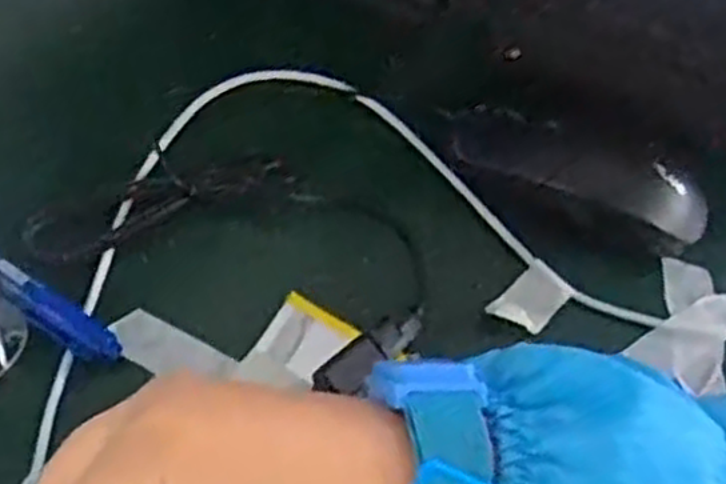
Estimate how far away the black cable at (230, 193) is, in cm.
37.7
